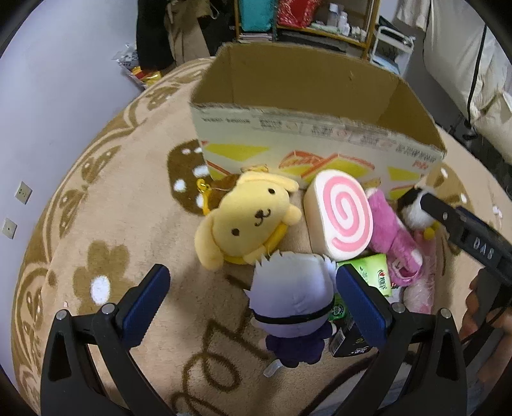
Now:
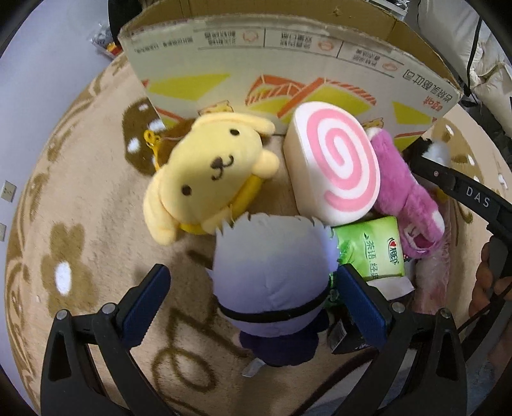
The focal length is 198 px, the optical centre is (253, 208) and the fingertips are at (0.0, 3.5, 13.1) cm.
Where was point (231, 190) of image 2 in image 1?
[266, 233]
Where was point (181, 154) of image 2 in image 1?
[231, 203]
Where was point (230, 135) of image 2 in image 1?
[268, 193]
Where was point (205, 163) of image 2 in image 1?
[250, 213]
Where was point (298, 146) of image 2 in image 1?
[316, 204]
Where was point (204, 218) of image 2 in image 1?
[246, 253]
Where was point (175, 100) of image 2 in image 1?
[225, 158]
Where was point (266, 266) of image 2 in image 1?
[293, 285]
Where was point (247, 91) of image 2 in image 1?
[281, 159]
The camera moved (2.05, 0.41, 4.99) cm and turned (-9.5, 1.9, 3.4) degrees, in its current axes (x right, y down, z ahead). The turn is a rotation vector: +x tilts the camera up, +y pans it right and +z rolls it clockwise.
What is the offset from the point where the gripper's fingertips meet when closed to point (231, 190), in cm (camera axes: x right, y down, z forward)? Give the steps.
In image 1: (266, 233)
Lens distortion: small
With the camera's turn undone = (266, 233) rotated by (9.5, -1.9, -3.4) degrees = (260, 199)
Disparity in x = 260 − 231 = 29 px
Pixels from centre = 260 − 253 = 7 px
Depth = (focal length × move right − pixels from centre × move ahead) / disparity = (198 × 2.05 − 7 × 4.99) / 29 = (405.9 − 34.93) / 29 = 370.97 / 29 = 12.8 cm
Right of the camera = (x − centre x) × depth / focal length = (231 − 253) × 12.8 / 198 = -1.4 cm
Down from the camera = (y − centre y) × depth / focal length = (190 − 208) × 12.8 / 198 = -1.2 cm
From the fingertips = (right, down, depth) − fingertips = (-1.4, -1.2, 12.8) − (0.0, 3.5, 13.1) = (-1.4, -4.7, -0.3) cm
Between the fingers? no
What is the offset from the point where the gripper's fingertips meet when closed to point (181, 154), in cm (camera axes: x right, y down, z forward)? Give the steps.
In image 1: (231, 203)
Lens distortion: too large to triangulate
Depth ≈ 11.7 cm
Right of the camera ≈ -4.5 cm
Down from the camera ≈ -3.5 cm
From the fingertips = (right, down, depth) − fingertips = (-4.5, -3.5, 11.7) − (0.0, 3.5, 13.1) = (-4.5, -7.0, -1.4) cm
Between the fingers? no
